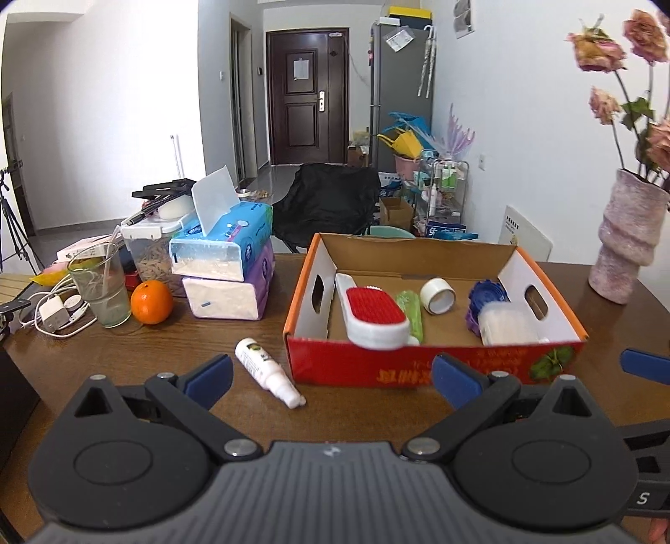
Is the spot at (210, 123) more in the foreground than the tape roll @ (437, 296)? no
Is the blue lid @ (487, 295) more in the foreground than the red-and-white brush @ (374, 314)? no
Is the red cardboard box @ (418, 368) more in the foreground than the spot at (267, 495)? no
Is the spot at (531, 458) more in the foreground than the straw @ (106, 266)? yes
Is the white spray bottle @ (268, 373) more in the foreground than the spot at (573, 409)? no
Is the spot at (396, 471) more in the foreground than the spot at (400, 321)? yes
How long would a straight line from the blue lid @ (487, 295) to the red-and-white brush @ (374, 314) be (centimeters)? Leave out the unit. 19.1
